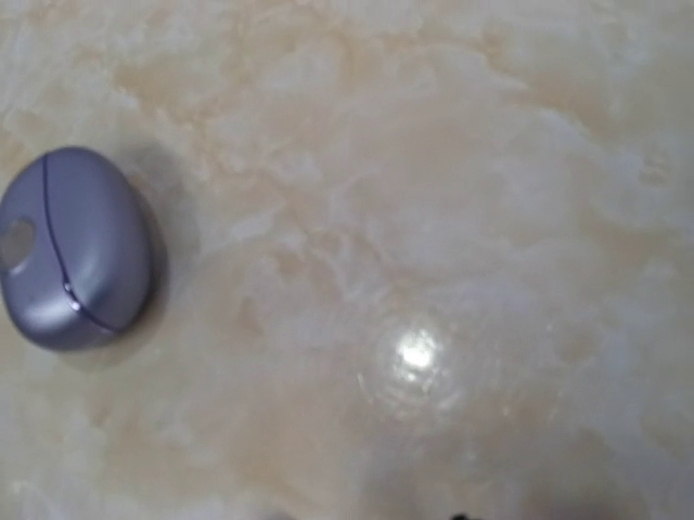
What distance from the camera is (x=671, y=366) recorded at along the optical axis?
118mm

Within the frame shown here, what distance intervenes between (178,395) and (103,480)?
3.3cm

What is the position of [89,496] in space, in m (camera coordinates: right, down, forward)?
(-0.071, 0.067, 0.141)

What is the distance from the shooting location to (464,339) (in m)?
0.133

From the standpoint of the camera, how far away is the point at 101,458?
0.472ft

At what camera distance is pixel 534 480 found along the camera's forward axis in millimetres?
118

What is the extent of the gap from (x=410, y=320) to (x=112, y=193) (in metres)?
0.089

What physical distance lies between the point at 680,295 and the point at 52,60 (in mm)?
243

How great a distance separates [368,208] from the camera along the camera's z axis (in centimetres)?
15.1

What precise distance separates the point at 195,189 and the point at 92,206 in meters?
0.034

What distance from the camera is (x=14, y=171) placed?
0.193 metres

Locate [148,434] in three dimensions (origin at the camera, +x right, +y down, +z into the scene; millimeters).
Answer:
(-53, 48, 143)

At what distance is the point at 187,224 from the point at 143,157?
0.034 m

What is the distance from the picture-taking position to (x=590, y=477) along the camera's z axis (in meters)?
0.115

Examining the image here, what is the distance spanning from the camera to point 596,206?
0.136 m

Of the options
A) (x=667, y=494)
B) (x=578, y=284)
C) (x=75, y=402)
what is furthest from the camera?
(x=75, y=402)

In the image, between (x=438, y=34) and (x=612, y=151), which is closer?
(x=612, y=151)

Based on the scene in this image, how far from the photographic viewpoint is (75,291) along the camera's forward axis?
0.135 m

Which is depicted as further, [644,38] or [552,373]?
[644,38]

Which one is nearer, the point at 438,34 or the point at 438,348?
the point at 438,348

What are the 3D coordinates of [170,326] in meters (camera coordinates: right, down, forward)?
(-0.049, 0.019, 0.153)

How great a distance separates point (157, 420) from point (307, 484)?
4.6 cm

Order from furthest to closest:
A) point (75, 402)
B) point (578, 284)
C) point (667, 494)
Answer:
point (75, 402) → point (578, 284) → point (667, 494)
